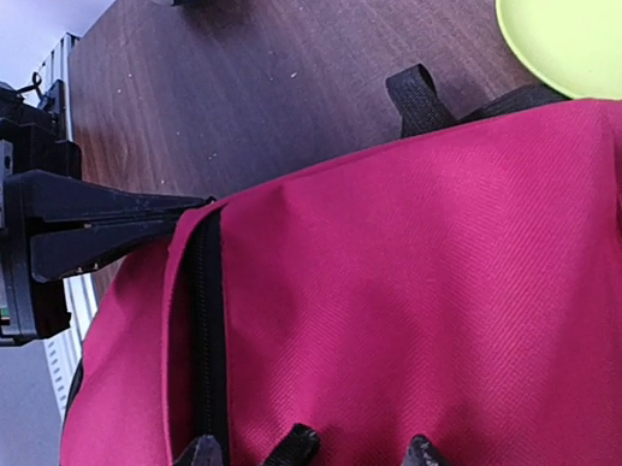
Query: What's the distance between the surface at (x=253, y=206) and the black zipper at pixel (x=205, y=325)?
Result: 4.6 centimetres
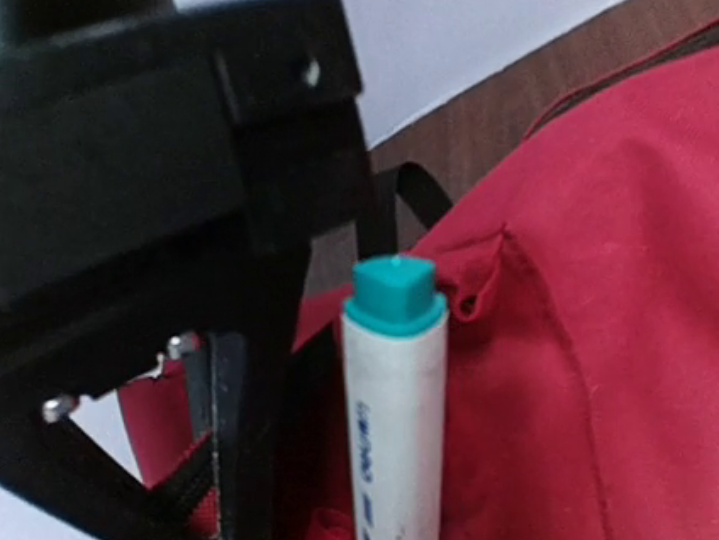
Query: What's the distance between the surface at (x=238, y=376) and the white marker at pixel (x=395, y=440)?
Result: 3.1 centimetres
